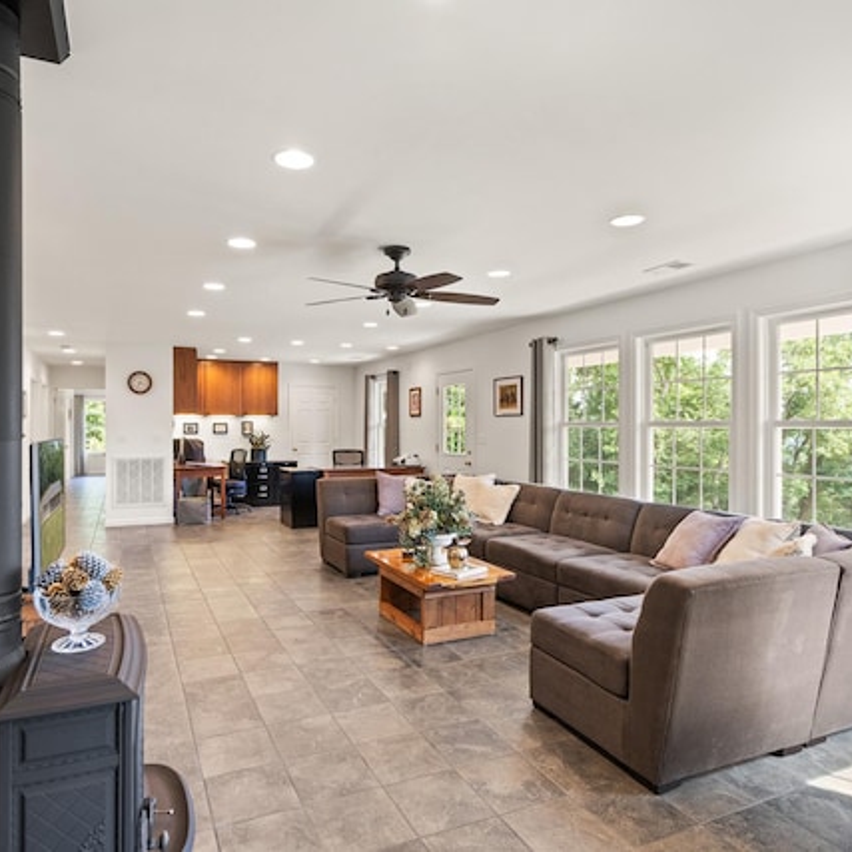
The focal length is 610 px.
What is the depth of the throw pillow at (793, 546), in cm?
291.8
